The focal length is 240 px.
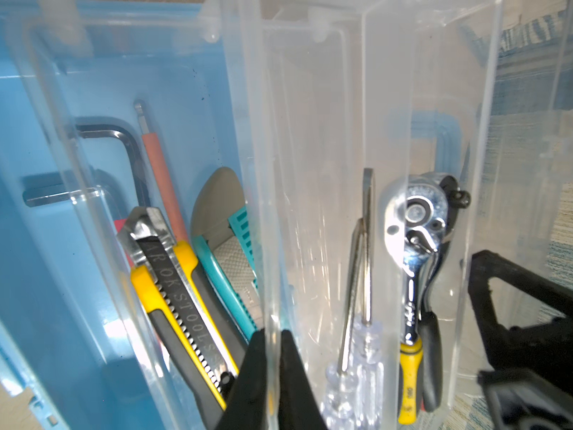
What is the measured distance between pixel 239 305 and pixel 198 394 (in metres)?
0.040

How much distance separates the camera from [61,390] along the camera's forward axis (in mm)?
128

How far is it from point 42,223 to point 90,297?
60mm

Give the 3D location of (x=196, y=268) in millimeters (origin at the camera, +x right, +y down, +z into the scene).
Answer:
(-42, 23, 110)

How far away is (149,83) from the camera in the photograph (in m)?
0.158

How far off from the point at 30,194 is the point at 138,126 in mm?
77

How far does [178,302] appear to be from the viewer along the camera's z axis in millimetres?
107

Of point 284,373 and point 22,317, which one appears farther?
point 22,317

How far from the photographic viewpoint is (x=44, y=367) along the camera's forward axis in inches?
4.67

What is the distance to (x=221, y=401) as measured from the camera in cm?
11.3

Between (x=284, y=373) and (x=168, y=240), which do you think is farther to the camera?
(x=168, y=240)

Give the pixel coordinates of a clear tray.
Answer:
(312, 149)

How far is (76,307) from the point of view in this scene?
0.556 ft

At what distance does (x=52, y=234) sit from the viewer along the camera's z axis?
153mm

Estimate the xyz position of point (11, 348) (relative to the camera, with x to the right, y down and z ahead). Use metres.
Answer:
(-0.123, 0.056, 0.101)

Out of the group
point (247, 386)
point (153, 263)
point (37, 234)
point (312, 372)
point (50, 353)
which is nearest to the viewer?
point (247, 386)

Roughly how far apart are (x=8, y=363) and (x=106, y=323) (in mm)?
85

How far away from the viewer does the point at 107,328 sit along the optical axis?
185 millimetres
